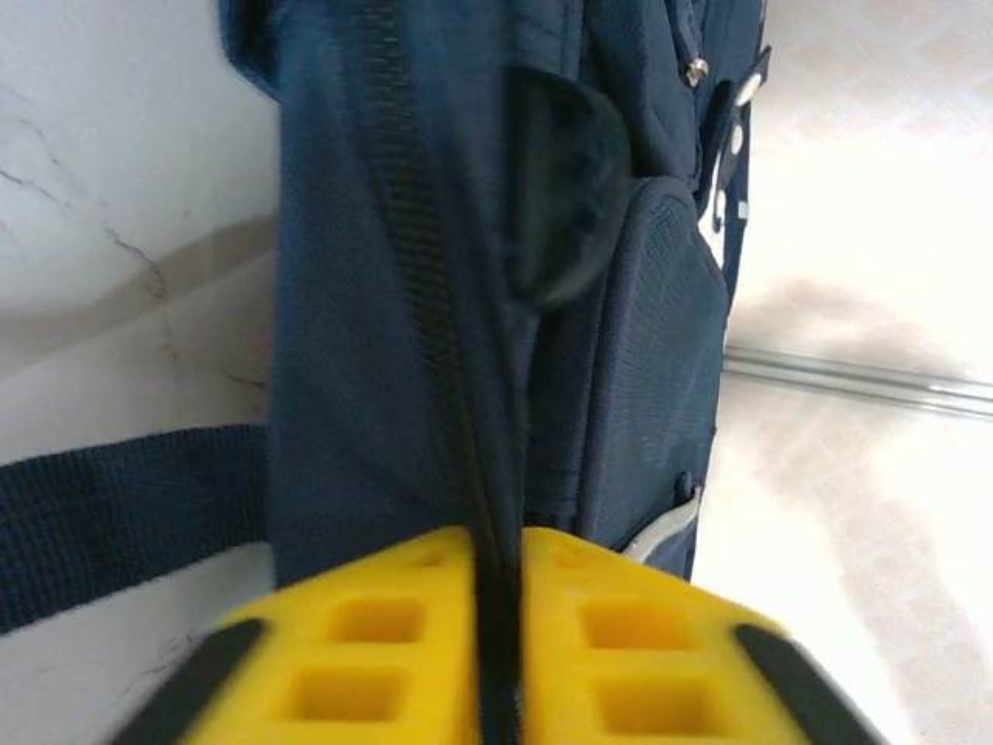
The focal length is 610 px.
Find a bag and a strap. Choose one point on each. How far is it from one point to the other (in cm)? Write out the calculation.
Bag: at (467, 415), depth ≈ 8.0 cm
Strap: at (98, 520), depth ≈ 11.9 cm
Gap in the image plane ≈ 7.8 cm
Depth gap = 11.9 − 8.0 = 3.9 cm
Total distance = √(gap in the image plane² + depth gap²) = √(7.8² + 3.9²) = 8.7 cm
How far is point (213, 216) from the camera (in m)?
0.14
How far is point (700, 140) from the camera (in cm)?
21.7
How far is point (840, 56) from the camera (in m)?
0.40
